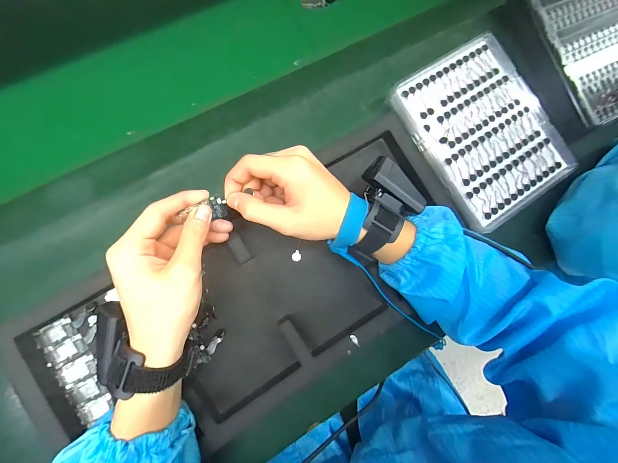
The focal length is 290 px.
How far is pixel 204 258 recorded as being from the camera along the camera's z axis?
1.052 ft

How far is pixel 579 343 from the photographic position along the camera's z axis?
23.0 centimetres

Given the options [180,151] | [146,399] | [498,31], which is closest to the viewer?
[146,399]

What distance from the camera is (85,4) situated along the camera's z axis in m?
0.419

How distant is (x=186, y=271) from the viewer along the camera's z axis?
23.0cm

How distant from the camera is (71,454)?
0.221m

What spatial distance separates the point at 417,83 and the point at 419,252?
22.7cm

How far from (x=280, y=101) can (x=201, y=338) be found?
0.993ft

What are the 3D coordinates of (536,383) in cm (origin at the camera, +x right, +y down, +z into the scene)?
(19.4, 13.1, 24.5)

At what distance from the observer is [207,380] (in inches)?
12.44

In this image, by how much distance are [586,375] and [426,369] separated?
292mm

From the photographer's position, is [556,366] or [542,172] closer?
[556,366]

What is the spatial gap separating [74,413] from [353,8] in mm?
590

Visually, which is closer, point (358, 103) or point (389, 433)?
point (389, 433)

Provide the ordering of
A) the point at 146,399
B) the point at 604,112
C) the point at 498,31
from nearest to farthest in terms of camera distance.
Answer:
the point at 146,399, the point at 604,112, the point at 498,31

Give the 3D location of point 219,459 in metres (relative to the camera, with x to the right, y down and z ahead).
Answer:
(-0.095, 0.241, 0.303)

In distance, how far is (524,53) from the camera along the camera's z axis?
15.90 inches

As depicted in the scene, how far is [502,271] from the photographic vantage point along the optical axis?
285mm

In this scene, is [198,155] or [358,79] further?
[358,79]

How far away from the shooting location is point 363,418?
405mm

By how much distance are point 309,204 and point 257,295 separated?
0.148 metres

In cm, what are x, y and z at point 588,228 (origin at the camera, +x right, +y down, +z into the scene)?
(31.9, -0.3, 32.7)

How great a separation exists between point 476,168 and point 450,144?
0.150ft
